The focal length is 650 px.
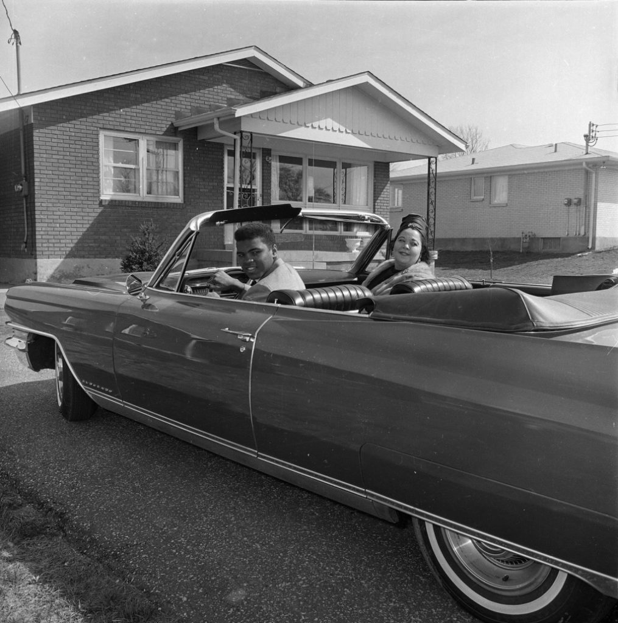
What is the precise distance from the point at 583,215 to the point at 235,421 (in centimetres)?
2233

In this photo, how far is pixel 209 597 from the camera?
2.33 m

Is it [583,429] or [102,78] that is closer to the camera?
[583,429]

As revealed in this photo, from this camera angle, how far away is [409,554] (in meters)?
2.65

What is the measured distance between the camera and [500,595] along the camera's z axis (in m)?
2.09

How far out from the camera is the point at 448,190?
2631 cm

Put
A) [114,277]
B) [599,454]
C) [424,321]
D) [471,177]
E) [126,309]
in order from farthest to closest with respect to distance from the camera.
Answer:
[471,177] > [114,277] > [126,309] > [424,321] > [599,454]

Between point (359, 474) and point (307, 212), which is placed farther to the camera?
point (307, 212)

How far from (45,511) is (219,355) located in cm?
110

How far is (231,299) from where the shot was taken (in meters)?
3.34

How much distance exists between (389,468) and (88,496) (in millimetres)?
1725

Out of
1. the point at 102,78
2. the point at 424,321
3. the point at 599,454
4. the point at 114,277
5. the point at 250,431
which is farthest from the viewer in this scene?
the point at 102,78

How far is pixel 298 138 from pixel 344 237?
31.9 ft

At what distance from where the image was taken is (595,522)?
1699 millimetres

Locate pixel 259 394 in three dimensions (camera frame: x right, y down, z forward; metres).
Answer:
(-0.20, 0.34, 2.62)

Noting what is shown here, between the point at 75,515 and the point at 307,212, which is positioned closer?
the point at 75,515

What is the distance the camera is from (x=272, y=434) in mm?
2617

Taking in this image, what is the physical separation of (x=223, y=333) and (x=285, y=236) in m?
1.06

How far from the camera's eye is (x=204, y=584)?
2.41m

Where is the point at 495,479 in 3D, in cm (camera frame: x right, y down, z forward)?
(54, 49, 188)

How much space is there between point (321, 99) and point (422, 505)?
1275 centimetres

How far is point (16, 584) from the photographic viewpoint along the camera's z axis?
2.38 metres

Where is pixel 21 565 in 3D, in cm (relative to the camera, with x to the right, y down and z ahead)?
(-111, 98, 251)
